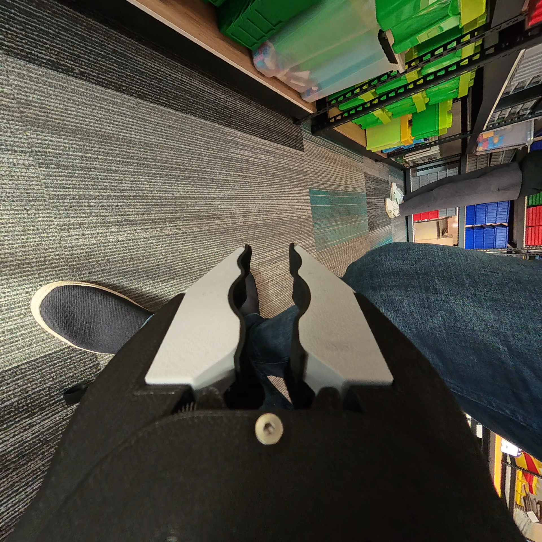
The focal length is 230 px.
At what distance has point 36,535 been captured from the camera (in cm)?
3.9

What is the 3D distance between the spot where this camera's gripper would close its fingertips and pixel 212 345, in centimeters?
9.0

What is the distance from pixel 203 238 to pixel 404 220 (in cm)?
327.2

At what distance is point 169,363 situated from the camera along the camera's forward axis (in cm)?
6.7

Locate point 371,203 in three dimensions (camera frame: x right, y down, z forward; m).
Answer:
(0.827, -0.555, 1.875)

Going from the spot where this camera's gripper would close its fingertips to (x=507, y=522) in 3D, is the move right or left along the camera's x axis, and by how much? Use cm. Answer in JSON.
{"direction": "right", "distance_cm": 4.2}

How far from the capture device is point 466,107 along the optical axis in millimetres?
2253

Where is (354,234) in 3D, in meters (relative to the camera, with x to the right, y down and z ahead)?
(0.571, -0.248, 1.553)

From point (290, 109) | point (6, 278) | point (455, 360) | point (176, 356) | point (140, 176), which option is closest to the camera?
point (176, 356)

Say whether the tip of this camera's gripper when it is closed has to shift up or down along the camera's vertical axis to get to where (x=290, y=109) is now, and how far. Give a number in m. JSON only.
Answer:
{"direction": "up", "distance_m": 0.598}

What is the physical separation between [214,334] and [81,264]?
1.548ft

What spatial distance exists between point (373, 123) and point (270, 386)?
5.116 ft

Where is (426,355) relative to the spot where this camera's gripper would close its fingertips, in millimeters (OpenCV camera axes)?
(112, 76, 13)

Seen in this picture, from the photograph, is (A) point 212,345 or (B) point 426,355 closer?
(A) point 212,345

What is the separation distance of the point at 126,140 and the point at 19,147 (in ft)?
0.548

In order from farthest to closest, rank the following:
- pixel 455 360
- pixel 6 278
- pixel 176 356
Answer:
pixel 6 278 → pixel 455 360 → pixel 176 356

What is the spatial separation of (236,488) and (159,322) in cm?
5.5

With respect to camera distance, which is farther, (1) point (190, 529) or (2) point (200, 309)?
(2) point (200, 309)

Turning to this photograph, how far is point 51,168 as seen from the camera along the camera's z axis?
0.384 meters

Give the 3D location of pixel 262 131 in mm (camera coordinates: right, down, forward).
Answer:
(-30, -496, 811)

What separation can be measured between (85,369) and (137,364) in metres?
0.488

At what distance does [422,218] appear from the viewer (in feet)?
10.345

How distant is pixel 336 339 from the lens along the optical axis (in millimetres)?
74

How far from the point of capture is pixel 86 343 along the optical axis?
0.392 m

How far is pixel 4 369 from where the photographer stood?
1.123 feet

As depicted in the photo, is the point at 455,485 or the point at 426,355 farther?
the point at 426,355

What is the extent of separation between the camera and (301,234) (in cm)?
101.1
